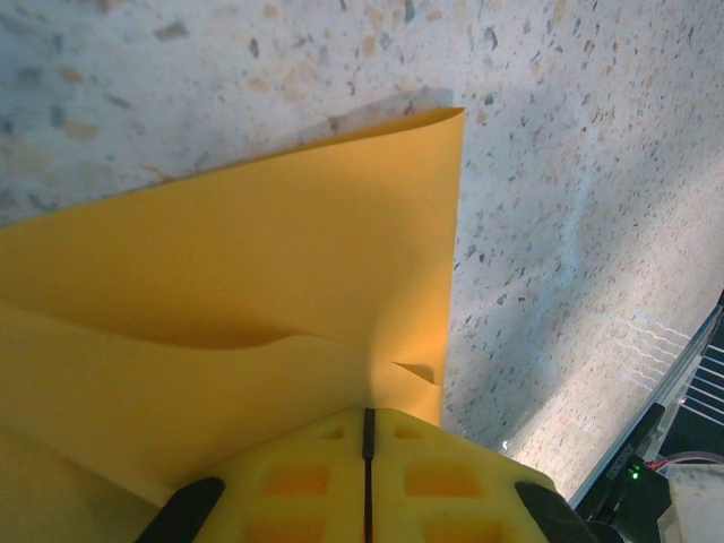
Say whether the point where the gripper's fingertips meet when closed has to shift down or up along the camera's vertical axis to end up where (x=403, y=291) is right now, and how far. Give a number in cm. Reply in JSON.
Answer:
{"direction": "up", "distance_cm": 3.0}

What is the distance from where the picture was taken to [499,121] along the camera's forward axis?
3.47 inches

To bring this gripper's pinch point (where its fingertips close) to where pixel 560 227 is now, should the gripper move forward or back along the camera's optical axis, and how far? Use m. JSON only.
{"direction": "forward", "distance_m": 0.034}

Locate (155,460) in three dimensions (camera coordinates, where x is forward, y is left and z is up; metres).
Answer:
(0.060, 0.028, -0.026)

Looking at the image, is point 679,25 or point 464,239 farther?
point 679,25

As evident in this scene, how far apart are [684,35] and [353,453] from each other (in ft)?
0.531

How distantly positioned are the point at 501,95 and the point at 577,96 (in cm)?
3.3

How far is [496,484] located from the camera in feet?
0.201

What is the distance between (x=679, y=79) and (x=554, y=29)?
0.093m

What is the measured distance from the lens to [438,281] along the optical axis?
0.295 ft

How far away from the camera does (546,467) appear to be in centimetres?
22.5

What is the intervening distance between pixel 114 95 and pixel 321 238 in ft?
0.104

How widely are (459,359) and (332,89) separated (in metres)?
0.078

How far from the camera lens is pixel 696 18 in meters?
0.139

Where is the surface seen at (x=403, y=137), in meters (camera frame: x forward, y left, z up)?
(0.069, -0.006, 0.021)

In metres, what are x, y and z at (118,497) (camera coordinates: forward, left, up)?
(0.060, 0.033, -0.031)

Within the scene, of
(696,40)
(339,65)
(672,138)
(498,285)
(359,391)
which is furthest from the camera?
(672,138)

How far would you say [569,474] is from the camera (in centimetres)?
27.6

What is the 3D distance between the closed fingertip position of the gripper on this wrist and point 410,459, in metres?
0.026

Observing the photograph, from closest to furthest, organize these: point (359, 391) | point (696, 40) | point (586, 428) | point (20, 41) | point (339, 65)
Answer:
1. point (20, 41)
2. point (339, 65)
3. point (359, 391)
4. point (696, 40)
5. point (586, 428)

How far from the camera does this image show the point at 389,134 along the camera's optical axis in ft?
0.220

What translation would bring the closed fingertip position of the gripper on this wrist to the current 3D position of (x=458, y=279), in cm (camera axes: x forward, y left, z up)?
(0.6, -2.1, 3.2)

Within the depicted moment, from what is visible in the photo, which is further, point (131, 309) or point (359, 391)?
point (359, 391)

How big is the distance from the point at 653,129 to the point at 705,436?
2.192 ft

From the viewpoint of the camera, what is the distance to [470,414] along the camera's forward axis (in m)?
0.133

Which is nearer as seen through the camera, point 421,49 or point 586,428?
point 421,49

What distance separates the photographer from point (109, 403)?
5.3cm
